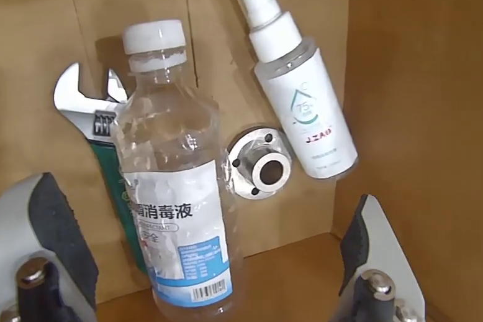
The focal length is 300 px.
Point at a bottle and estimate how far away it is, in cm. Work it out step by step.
Location: (290, 69)
Endpoints: (264, 91), (323, 62)
Size in pixels = sqrt((323 - 264)**2 + (91 - 62)**2) = 66 px
Real size ~ 3.8 cm
Depth = focal length * real size / size in pixels = 300 * 3.8 / 66 = 17.3 cm
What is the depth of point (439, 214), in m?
0.172
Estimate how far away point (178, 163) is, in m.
0.138
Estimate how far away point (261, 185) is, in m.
0.217
